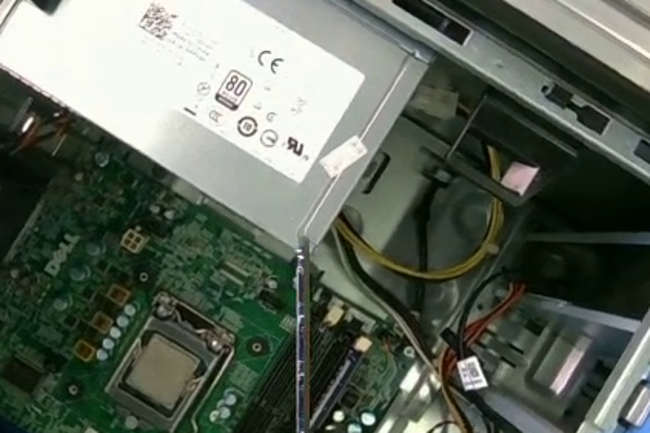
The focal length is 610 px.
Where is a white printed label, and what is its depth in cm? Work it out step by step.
Position in the image: (256, 83)
Edge pixels: (143, 15), (333, 130)
Span in pixels = sqrt((333 - 143)^2 + (130 - 15)^2) = 222 px
Physical span ≈ 7.5 cm
Distance from the camera = focal length * physical span / span in pixels = 610 * 7.5 / 222 = 20.6 cm
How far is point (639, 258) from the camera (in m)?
0.23
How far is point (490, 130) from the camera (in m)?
0.21
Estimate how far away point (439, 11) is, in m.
0.20
